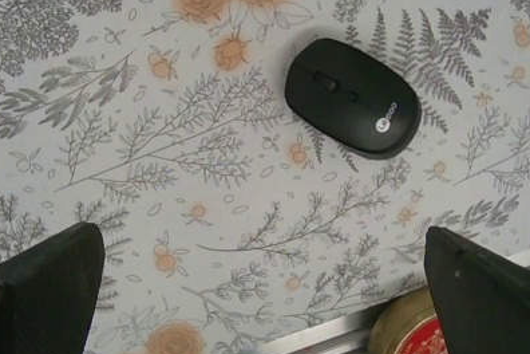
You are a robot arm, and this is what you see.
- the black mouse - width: 56 mm
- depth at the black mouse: 331 mm
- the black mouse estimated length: 93 mm
